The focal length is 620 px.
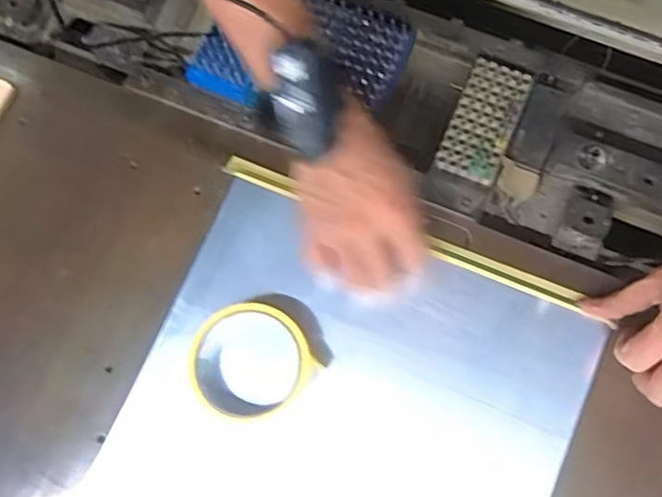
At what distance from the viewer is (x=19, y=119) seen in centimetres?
56.3

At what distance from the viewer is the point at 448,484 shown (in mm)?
456

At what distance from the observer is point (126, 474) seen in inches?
19.17

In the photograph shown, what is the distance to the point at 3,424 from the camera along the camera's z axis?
19.51 inches

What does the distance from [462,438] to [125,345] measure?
10.79 inches

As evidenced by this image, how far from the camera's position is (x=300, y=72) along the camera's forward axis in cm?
38.9

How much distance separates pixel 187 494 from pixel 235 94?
1.079 feet

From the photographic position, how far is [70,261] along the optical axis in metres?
0.531

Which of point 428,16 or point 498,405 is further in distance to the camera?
point 428,16

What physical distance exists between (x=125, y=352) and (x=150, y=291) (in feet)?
0.170

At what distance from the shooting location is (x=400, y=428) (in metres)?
0.474

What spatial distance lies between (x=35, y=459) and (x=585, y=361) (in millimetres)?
430

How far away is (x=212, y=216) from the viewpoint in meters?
0.536

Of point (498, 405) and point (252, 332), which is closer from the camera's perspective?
point (498, 405)

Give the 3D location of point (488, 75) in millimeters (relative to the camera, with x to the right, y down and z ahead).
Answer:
(134, -144, 525)

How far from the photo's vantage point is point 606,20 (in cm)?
48.8

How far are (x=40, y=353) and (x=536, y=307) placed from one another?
0.393 meters

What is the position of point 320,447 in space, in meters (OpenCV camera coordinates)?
(-0.007, 0.156, 0.481)

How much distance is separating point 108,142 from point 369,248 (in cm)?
25.9

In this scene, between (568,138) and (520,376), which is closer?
(520,376)

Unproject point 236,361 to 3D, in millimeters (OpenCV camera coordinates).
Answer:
(-76, 94, 515)
